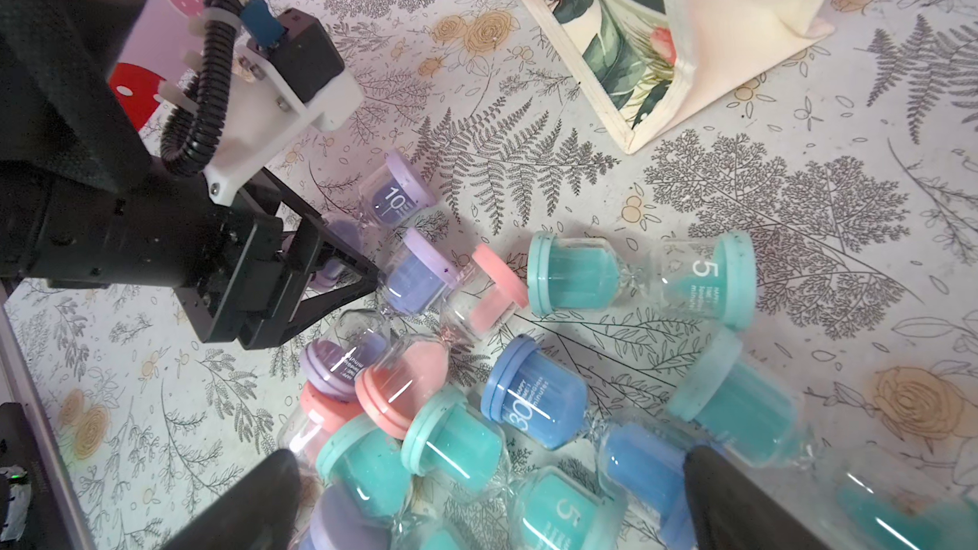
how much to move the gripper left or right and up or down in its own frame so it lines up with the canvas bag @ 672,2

7.9 cm to the right, 10.2 cm up

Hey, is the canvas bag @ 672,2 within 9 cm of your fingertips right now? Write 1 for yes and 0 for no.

0

